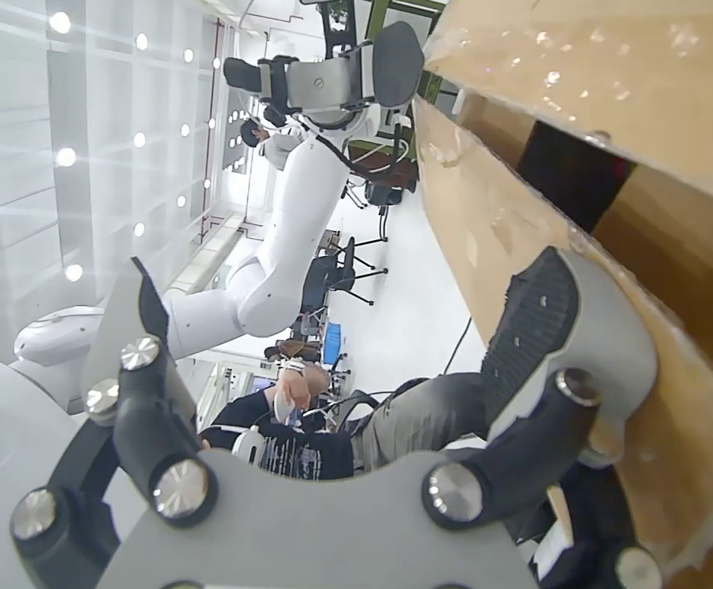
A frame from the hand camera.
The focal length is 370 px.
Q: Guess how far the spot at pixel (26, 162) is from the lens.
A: Roughly 336.7 cm from the viewpoint.
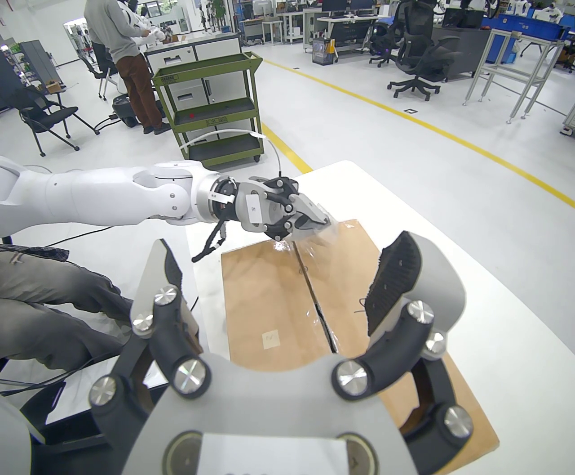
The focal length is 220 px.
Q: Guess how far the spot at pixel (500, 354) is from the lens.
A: Roughly 33.4 cm from the viewpoint.
